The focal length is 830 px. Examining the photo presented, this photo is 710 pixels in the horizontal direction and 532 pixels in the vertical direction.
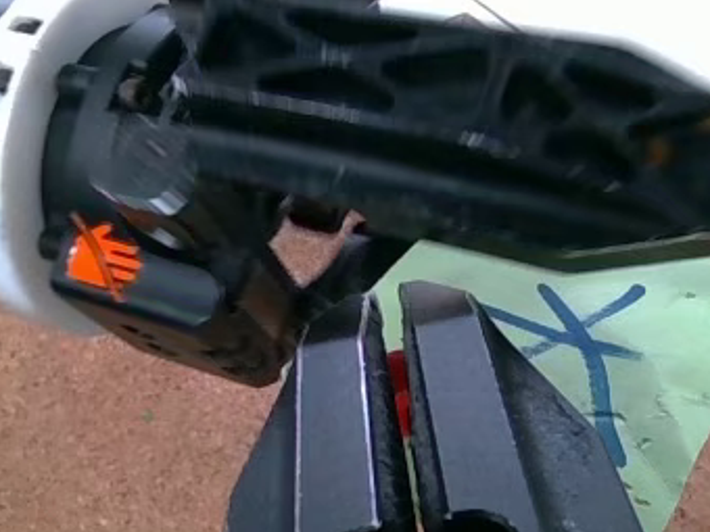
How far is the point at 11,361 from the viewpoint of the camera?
25.8cm

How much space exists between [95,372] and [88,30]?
0.161 m

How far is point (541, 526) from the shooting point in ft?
0.199

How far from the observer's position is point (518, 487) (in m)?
0.063

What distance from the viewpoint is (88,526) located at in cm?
22.3

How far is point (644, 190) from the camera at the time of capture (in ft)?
0.280

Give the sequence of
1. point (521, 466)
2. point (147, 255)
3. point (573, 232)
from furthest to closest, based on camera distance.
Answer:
point (147, 255) → point (573, 232) → point (521, 466)

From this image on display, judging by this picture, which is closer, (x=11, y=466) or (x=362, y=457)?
(x=362, y=457)

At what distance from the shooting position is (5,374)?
25.4 cm

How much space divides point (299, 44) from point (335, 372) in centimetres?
4.0

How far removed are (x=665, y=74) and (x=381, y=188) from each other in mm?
31

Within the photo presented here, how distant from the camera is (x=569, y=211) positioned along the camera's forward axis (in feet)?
0.289

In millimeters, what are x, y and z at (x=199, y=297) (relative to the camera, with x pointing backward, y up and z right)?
(-108, -4, -20)

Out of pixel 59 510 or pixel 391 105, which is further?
pixel 59 510

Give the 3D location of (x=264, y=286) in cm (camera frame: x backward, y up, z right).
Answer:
(-11.7, -0.3, -1.3)

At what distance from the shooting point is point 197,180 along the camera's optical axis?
0.329 ft

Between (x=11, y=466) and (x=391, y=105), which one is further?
(x=11, y=466)

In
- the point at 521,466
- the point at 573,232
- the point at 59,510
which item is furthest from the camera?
the point at 59,510

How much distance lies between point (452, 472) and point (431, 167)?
0.037 meters

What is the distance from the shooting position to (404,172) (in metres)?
0.092

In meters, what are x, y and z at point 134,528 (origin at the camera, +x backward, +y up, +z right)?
(-0.223, -0.073, -0.061)

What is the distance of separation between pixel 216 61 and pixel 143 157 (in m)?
0.016

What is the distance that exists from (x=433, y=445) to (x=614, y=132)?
3.8 centimetres
